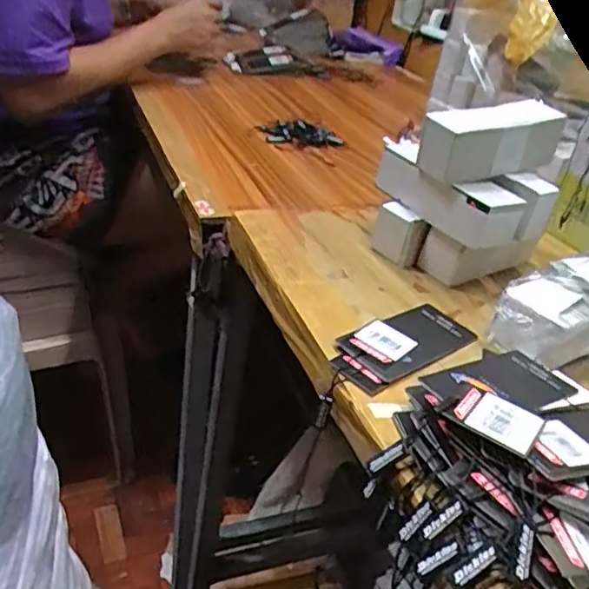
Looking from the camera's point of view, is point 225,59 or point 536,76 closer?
point 536,76

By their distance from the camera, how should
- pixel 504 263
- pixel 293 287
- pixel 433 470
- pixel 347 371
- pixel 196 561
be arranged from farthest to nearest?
pixel 196 561
pixel 504 263
pixel 293 287
pixel 347 371
pixel 433 470

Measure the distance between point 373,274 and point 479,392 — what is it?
0.19 m

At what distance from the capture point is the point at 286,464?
1.12 metres

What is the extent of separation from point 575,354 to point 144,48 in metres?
0.76

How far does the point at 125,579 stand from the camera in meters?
1.23

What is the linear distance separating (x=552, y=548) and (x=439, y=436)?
0.08 m

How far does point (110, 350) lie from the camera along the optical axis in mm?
1258

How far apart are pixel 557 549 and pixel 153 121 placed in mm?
654

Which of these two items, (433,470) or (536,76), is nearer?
(433,470)

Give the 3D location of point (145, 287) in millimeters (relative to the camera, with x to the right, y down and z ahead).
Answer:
(-284, -14, 1191)

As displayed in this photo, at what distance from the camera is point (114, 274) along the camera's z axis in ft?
3.74

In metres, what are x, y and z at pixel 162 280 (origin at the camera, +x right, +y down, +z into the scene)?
(-0.252, -0.027, 1.195)

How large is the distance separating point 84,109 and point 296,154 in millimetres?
350

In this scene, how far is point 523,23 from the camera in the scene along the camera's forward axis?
0.74m

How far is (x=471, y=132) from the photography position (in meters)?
0.47

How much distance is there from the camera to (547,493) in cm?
30.5

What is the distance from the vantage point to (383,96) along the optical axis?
4.136 feet

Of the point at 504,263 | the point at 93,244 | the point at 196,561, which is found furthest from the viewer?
the point at 93,244

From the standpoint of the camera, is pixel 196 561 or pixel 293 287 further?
pixel 196 561

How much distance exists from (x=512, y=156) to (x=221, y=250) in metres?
0.27

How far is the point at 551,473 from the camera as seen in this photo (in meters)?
0.31

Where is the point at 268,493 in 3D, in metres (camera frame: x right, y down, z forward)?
(-0.045, 0.352, 1.104)
